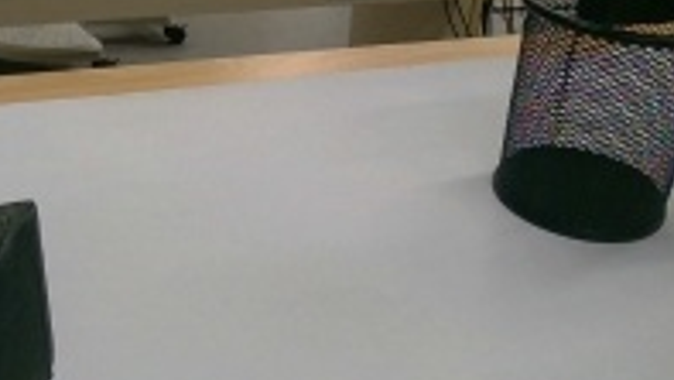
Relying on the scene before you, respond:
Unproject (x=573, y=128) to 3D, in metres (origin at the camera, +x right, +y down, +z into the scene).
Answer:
(0.100, -0.026, 0.320)

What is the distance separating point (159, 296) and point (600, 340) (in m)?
0.17

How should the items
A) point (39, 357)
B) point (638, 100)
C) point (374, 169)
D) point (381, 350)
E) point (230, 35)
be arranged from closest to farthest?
point (39, 357), point (381, 350), point (638, 100), point (374, 169), point (230, 35)

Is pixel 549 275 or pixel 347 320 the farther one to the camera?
pixel 549 275

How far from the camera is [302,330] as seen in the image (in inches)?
10.62

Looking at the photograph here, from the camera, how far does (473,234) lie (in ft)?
1.10

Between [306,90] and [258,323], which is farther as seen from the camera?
[306,90]

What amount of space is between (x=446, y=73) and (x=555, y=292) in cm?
23.7

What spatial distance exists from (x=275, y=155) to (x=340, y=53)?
0.686 ft

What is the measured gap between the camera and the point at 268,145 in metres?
0.40

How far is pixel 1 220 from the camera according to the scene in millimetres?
83

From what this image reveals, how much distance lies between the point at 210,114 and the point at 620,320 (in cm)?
24.2

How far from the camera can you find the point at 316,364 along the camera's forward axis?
25.5cm

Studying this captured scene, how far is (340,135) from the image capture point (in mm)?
412

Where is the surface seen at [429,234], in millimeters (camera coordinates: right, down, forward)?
(41, 20, 333)

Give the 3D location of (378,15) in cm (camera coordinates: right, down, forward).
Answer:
(10.8, -46.6, 198.7)

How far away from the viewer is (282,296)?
28.6 centimetres

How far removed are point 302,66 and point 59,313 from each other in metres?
0.32

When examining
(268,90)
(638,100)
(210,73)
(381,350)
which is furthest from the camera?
(210,73)

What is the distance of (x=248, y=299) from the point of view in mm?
283

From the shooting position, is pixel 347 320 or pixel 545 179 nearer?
pixel 347 320

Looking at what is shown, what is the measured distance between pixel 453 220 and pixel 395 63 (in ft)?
0.81

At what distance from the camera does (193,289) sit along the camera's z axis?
28.5cm
